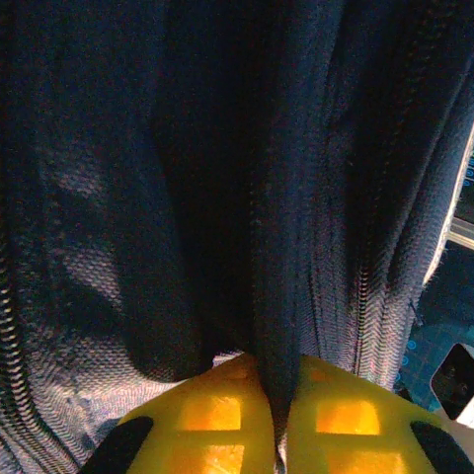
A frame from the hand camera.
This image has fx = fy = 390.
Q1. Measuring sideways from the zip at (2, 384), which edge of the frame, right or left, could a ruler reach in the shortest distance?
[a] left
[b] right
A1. [a]

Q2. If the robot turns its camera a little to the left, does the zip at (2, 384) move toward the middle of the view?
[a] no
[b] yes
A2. [b]

